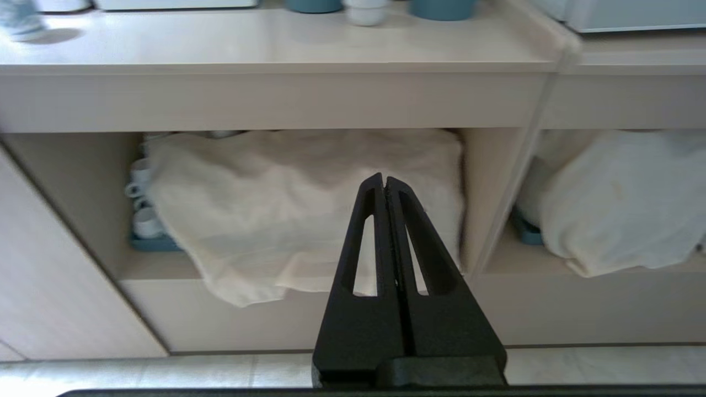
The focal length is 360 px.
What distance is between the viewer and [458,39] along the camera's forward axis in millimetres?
535

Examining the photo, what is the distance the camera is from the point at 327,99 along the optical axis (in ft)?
1.662

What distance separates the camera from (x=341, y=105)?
0.513 meters

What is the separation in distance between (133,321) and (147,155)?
1.372ft

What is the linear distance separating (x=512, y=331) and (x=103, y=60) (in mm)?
1090

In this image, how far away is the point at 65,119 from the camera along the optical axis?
519 millimetres

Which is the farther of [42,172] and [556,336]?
[556,336]

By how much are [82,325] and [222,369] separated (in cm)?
37.5

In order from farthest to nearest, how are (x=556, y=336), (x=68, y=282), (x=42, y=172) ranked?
(x=556, y=336) → (x=68, y=282) → (x=42, y=172)

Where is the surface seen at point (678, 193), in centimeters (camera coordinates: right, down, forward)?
(69.2, -1.6, 76.1)

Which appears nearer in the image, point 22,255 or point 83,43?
point 83,43

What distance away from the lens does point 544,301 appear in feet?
2.946

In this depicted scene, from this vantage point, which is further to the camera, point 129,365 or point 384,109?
point 129,365

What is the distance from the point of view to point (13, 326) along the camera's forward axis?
885 mm

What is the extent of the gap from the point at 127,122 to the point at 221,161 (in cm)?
27.8

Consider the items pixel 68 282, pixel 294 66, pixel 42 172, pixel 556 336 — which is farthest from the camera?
pixel 556 336

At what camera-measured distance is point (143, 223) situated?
32.34 inches

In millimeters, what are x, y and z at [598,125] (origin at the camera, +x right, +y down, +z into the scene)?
(377, -116, 551)

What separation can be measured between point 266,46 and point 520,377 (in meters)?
1.075

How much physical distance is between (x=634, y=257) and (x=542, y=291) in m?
0.215

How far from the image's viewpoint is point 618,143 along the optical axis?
69.5cm

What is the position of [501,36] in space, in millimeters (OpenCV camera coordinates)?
(227, -254, 550)

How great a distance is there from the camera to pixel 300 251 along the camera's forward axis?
0.819 metres
